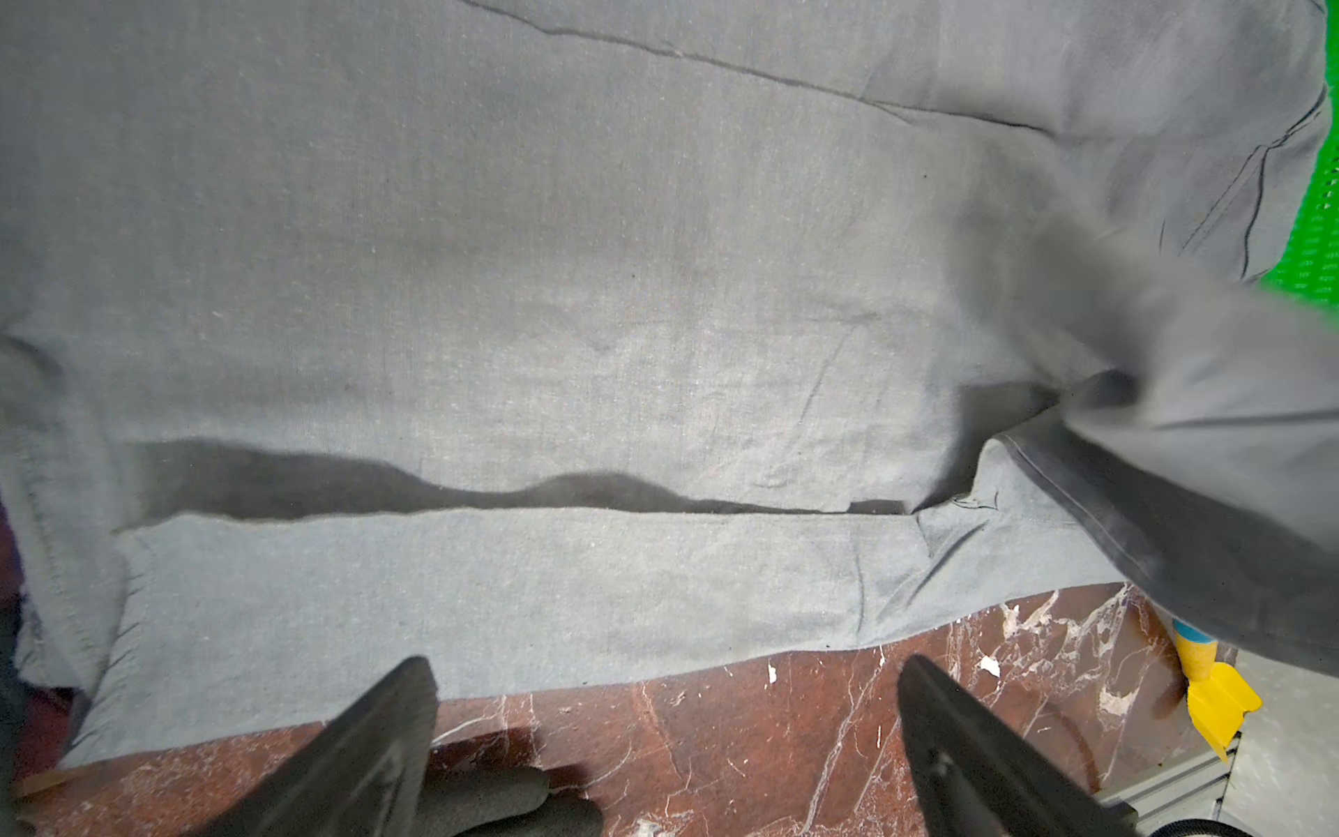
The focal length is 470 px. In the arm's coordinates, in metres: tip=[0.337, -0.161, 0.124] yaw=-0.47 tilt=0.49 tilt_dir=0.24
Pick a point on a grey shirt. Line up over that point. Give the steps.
Grey shirt: pixel (579, 290)
Where the gripper would land: (565, 510)
Error right in the picture: about 0.008 m
Error up in the picture: about 0.081 m
Picture right, in the arm's axes = (cos(yaw), sin(yaw)) = (cos(-0.47), sin(-0.47)) = (0.892, -0.453)
Picture up, in the arm's axes = (-sin(yaw), cos(yaw)) = (0.453, 0.892)
Move = error right * picture right + error up * picture up = 0.008 * (0.892, -0.453) + 0.081 * (0.453, 0.892) = (0.044, 0.069) m
New position = tip + move = (0.337, -0.161) + (0.044, 0.069) = (0.381, -0.092) m
Distance to move = sqrt(0.044^2 + 0.069^2) = 0.082 m
Lined up before the move (within 0.02 m)? 0.082 >= 0.02, so no
